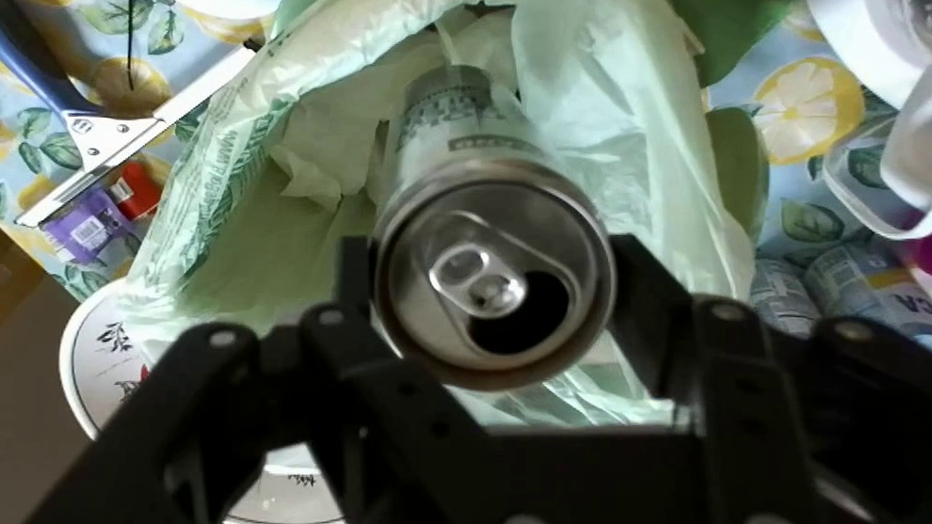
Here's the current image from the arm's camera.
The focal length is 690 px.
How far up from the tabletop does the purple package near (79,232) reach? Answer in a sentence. I'd say 1.3 in.
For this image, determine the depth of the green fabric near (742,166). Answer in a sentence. It's about 13.5 in away.
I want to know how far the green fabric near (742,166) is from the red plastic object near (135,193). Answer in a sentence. That's roughly 17.6 in.
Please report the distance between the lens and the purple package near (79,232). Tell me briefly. Roughly 23.2 in.
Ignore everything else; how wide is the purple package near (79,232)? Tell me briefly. roughly 1.7 in
